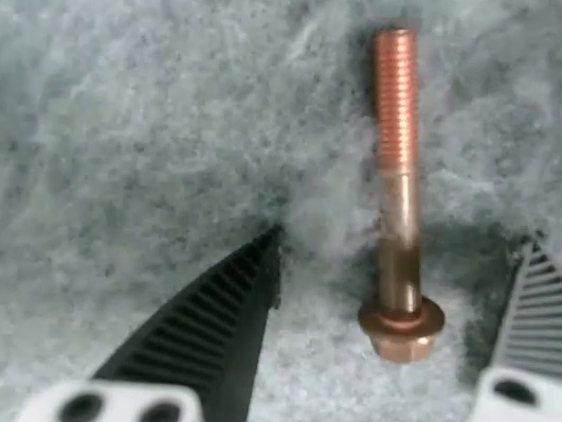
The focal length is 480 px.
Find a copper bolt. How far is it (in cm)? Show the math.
Position in the image: (396, 198)
Edge pixels: (374, 61), (405, 362)
Size in the image = sqrt((405 - 374)^2 + (362 - 61)^2) = 303 px
Real size ≈ 6.7 cm
Depth = focal length * real size / size in the image = 480 * 6.7 / 303 = 10.6 cm
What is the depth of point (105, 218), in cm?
11.5
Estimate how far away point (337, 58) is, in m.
0.100
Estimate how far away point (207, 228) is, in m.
0.114
